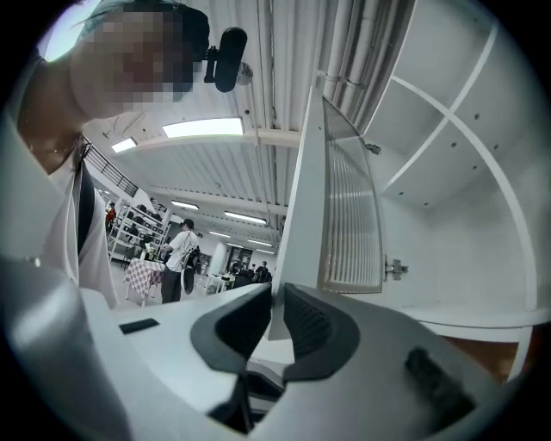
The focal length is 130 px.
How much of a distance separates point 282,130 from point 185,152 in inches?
80.13

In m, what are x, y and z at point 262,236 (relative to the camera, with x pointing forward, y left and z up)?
(4.813, 0.561, -0.686)

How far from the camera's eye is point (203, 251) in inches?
173.19

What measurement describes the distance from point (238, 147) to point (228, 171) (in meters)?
0.729

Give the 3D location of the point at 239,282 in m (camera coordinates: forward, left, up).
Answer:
(3.979, 1.242, -2.158)

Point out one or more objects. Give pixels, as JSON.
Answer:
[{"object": "cabinet door", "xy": [349, 208]}]

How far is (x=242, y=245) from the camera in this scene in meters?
4.743

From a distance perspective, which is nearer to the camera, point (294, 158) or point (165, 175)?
point (294, 158)

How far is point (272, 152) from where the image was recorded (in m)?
1.901

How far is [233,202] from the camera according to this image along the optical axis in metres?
3.458

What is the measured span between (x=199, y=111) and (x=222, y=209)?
280.2 cm

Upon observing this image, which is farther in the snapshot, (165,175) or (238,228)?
(238,228)

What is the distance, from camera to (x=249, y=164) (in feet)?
7.377

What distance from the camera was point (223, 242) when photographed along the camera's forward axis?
4.621 metres

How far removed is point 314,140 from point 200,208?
460.1 cm

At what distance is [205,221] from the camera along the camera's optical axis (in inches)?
172.93

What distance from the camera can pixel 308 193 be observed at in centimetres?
14.1

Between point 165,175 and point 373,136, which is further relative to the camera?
point 165,175
